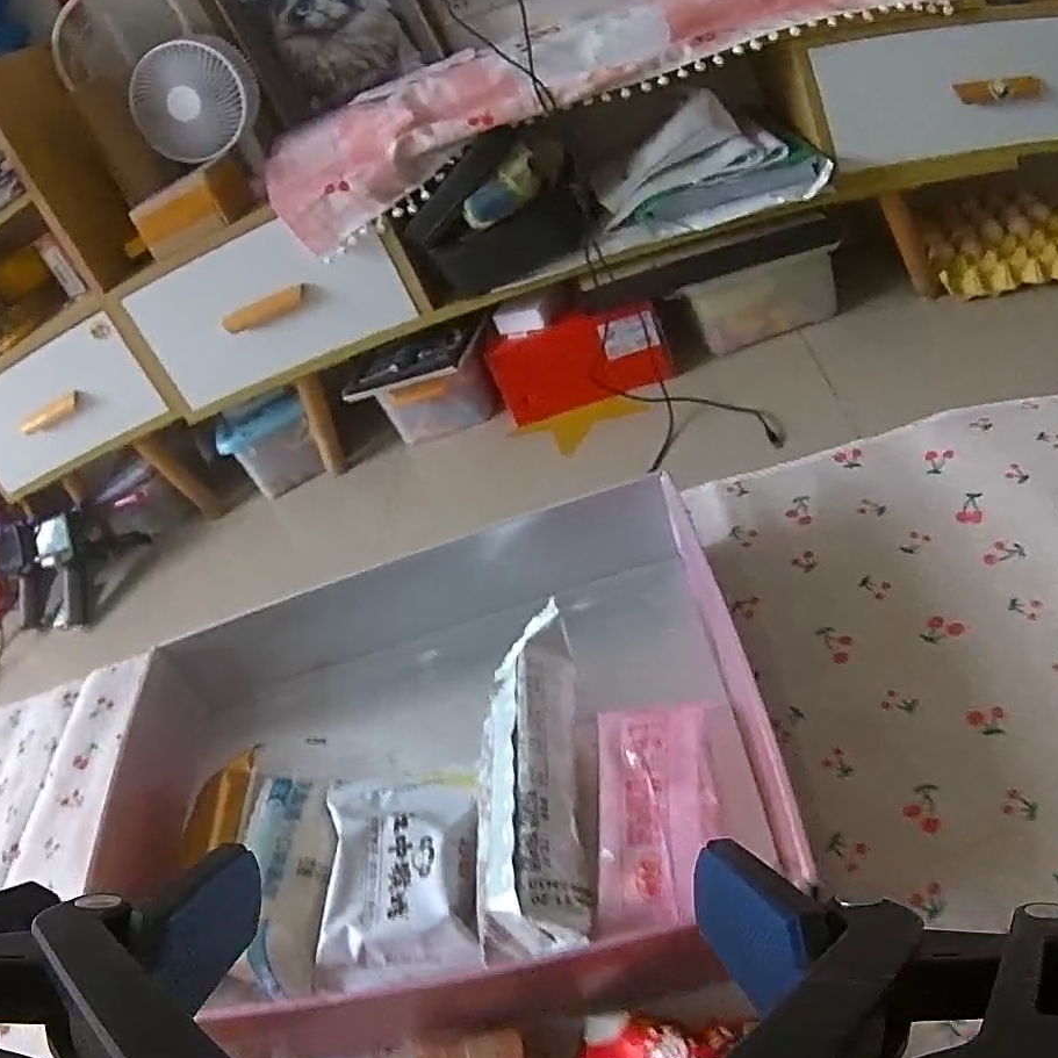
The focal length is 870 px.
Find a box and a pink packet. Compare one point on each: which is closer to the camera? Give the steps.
Box: at (563, 368), depth ≈ 106.7 cm
Pink packet: at (660, 808), depth ≈ 25.6 cm
Comparison: 25.6 < 106.7
Closer: pink packet
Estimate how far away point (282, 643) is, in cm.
39.5
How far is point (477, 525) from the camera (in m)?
1.028
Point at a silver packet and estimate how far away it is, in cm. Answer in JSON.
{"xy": [537, 876], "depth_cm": 25.0}
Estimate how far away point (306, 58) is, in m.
0.998
